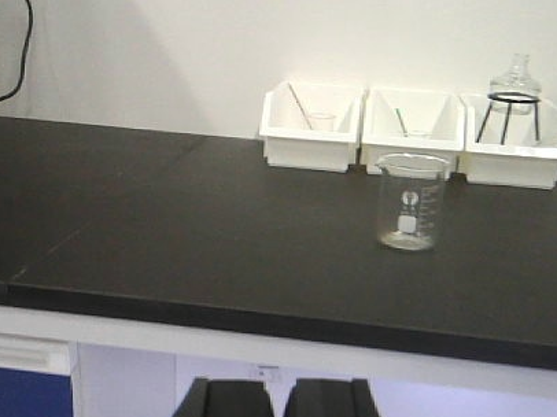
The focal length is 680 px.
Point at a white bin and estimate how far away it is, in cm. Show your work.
Location: (292, 146)
Edge pixels: (262, 122), (359, 130)
Size in the image = √((359 − 262)² + (130 − 122)²) = 97 px
Physical size ≈ 15.4 cm
Depth = focal length × physical size / size in the image = 680 × 15.4 / 97 = 108.0 cm
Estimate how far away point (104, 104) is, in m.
1.32
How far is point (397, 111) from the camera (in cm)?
124.7
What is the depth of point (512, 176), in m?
1.07
